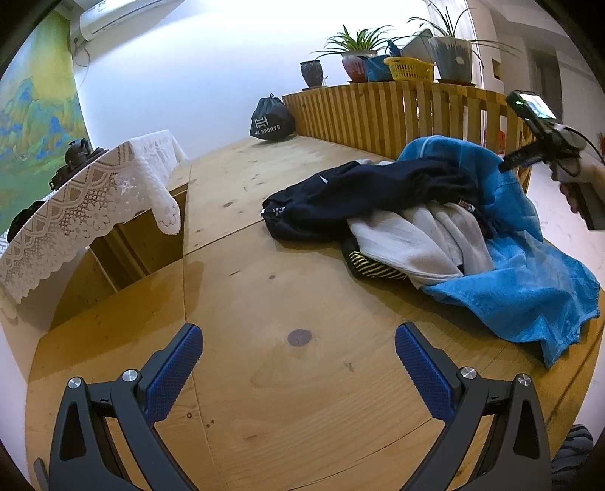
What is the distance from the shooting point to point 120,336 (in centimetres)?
32.6

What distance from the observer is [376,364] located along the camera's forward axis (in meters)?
0.231

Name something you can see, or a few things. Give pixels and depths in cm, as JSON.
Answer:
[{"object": "slatted wooden railing", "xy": [397, 113], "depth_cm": 56.2}, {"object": "broad pine worktop", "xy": [265, 378], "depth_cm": 24.4}]

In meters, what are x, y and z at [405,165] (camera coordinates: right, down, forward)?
(0.182, -0.156, 0.353)

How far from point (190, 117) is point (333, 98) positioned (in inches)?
43.16

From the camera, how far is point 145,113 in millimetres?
1133

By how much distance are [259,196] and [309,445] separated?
60.2cm

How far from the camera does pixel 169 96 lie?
114.8cm

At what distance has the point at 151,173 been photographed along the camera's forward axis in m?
0.355

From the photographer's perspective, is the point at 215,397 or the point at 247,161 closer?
the point at 215,397

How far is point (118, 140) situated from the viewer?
1.130 m

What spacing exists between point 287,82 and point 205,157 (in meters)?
0.853

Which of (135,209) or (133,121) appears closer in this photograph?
(135,209)

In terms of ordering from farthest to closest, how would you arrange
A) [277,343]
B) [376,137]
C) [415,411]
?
[376,137] > [277,343] > [415,411]

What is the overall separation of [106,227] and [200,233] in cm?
24.6

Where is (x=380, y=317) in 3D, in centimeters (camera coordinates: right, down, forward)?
(10.3, 8.0, 27.7)

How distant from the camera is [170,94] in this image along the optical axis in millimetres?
1143

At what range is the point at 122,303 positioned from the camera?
1.310 ft
